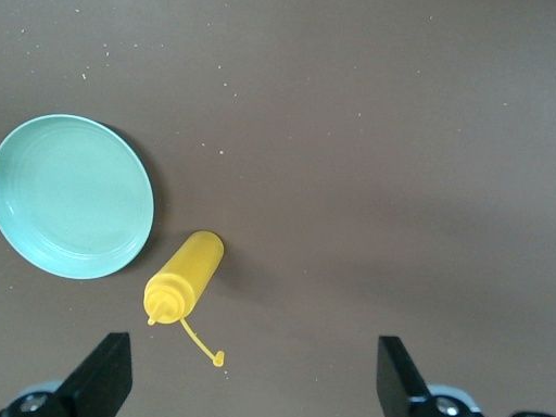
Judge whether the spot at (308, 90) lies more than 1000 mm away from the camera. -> no
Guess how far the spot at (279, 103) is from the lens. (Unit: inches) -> about 18.4 in
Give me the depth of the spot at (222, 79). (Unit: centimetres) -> about 46.5 cm
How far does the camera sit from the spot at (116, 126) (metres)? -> about 0.489 m
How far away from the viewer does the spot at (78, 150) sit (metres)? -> about 0.494 m
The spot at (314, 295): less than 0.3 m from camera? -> no
